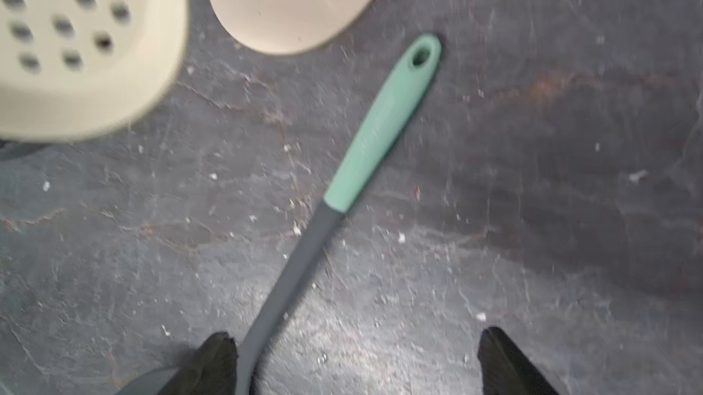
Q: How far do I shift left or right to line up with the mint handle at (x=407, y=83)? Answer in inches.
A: 1.1 inches to the right.
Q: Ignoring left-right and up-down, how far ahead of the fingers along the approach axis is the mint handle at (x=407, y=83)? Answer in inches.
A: Approx. 5.1 inches.
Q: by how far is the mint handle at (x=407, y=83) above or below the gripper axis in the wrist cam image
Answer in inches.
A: 1.4 inches up.
